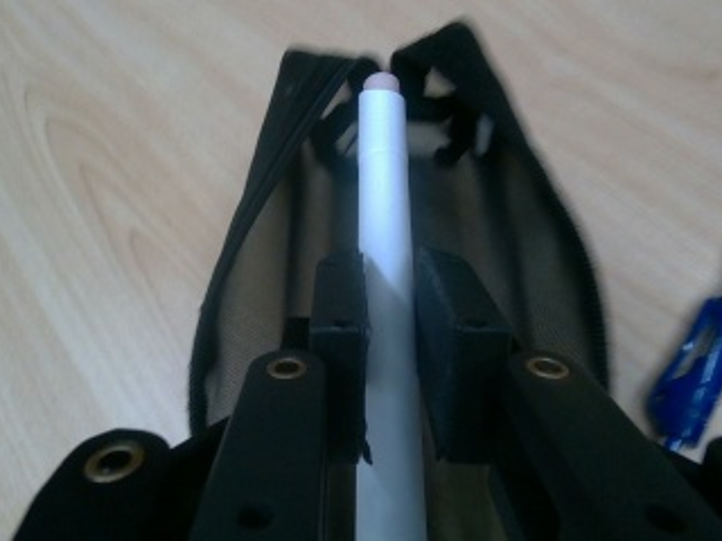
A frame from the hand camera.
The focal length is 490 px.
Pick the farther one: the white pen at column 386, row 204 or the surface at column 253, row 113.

The surface at column 253, row 113.

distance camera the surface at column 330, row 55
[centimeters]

14.2 centimeters.

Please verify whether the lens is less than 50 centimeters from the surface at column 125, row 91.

Yes.

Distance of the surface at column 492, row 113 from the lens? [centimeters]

13.5 centimeters.

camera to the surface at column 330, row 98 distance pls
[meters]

0.135 meters.

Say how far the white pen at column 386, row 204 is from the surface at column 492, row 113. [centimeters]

4.2 centimeters.

